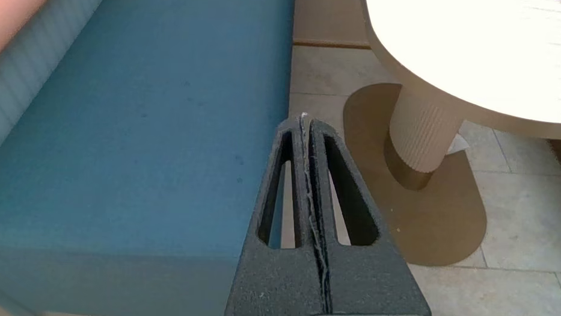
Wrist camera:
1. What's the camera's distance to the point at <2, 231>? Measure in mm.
548 millimeters.
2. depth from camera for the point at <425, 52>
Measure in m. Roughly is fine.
0.39 meters.
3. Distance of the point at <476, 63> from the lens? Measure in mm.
387 millimeters.
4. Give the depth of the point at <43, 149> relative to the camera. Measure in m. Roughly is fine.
0.65 meters.
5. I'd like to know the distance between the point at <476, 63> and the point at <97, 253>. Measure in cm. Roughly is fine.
53 centimeters.
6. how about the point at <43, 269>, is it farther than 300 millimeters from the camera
Yes.
